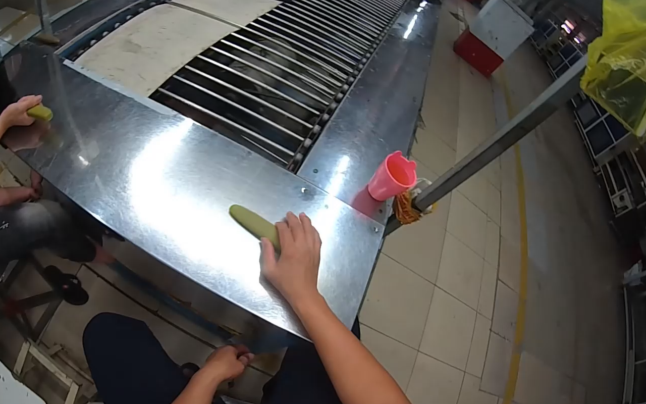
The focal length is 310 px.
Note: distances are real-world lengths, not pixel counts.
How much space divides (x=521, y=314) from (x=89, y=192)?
2462 millimetres

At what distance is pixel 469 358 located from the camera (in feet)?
4.938

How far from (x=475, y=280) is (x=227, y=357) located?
171.5cm

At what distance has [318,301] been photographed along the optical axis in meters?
0.491

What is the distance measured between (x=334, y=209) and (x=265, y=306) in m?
0.253

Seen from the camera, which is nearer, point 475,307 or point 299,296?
point 299,296

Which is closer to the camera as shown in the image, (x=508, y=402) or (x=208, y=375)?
(x=208, y=375)

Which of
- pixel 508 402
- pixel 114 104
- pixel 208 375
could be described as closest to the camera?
pixel 208 375

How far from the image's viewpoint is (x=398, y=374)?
131.6cm

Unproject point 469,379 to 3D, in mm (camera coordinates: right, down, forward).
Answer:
(868, 1006, 1437)

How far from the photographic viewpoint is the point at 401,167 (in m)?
0.658

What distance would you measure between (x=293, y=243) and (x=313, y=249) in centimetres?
4.0

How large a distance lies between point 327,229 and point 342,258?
0.068 m

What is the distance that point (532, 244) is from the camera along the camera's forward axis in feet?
7.195

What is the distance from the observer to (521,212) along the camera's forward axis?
2.343 m

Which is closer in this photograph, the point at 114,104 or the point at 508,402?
the point at 114,104

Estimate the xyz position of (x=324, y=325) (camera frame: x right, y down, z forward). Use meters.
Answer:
(0.004, 0.194, 0.459)

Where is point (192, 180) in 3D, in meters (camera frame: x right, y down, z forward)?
(-0.255, -0.046, 0.572)

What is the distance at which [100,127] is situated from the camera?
1.778 ft

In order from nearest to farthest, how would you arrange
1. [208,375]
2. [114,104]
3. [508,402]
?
[208,375]
[114,104]
[508,402]

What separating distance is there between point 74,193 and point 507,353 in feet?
7.554

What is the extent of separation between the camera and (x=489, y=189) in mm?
2250

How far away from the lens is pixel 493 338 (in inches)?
64.35
